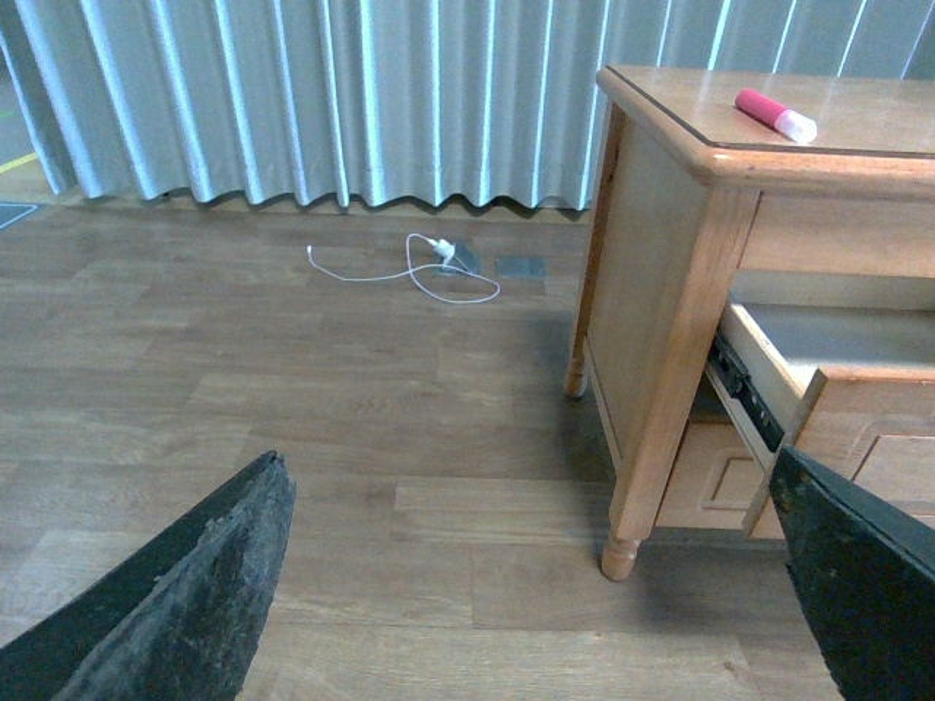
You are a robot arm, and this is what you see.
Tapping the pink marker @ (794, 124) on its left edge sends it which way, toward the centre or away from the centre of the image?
away from the centre

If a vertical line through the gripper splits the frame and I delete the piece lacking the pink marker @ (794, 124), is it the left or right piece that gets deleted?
left

